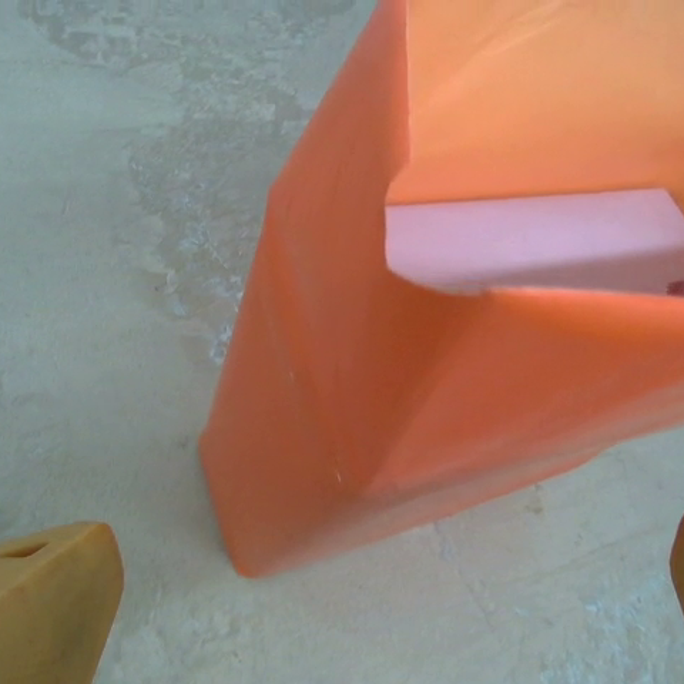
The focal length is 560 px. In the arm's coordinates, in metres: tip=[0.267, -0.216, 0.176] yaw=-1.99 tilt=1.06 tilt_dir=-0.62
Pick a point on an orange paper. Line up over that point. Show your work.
Orange paper: pixel (384, 402)
Going straight down, the gripper lands at: (252, 626)
Offset right in the picture ≈ -0.009 m (as if seen from straight overhead; perspective puts the point's pixel right of the landing spot)
Offset up in the picture ≈ 0.016 m
Picture right, in the arm's axes = (cos(yaw), sin(yaw)) = (cos(-1.99), sin(-1.99)) = (-0.407, -0.913)
Picture up, in the arm's axes = (-sin(yaw), cos(yaw)) = (0.913, -0.407)
Move = offset right × picture right + offset up × picture up = -0.009 × (-0.407, -0.913) + 0.016 × (0.913, -0.407) = (0.018, 0.002) m
Target = tip + move = (0.267, -0.216) + (0.018, 0.002) = (0.285, -0.214) m
Distance to move = √(0.018² + 0.002²) = 0.018 m
Lined up to begin with (within 0.02 m)? 0.018 < 0.02, so yes
